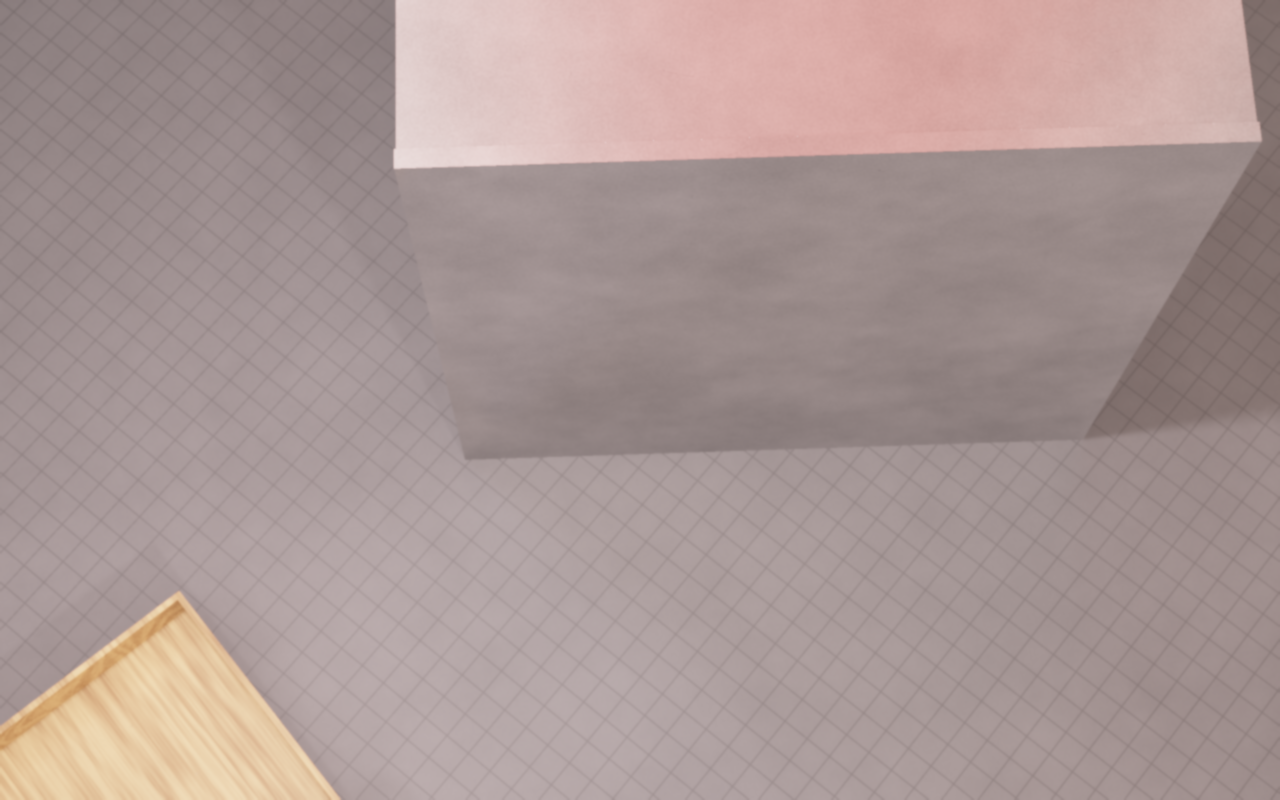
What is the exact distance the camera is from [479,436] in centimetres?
92.2

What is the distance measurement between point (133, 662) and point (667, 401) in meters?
0.237

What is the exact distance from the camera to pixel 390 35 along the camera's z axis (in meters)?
1.013

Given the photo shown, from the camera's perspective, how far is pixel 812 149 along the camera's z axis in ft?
2.227

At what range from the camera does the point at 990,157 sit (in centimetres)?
68.4

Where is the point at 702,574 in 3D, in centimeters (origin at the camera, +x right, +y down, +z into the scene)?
(2.5, 7.0, 93.6)

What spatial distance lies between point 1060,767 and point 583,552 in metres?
0.207

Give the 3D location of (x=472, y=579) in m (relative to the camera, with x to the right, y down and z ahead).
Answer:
(-0.067, 0.072, 0.935)

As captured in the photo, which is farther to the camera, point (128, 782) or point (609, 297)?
point (128, 782)

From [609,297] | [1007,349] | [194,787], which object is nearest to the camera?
[609,297]

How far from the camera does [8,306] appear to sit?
973 mm

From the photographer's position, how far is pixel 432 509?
0.945 m

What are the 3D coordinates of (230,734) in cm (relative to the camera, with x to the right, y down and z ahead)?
(-16.1, 13.1, 91.2)

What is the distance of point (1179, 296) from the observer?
97.4 cm

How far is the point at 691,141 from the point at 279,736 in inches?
13.73

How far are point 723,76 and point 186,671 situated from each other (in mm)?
371

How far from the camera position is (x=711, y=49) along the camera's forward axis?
690mm

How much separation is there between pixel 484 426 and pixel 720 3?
0.870 feet

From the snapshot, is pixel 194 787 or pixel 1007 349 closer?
pixel 1007 349

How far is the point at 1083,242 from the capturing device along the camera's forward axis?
29.51 inches

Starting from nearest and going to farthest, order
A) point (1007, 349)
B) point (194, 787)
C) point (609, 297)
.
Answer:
point (609, 297)
point (1007, 349)
point (194, 787)

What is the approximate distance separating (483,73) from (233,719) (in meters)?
0.337

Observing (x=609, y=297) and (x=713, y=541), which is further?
(x=713, y=541)
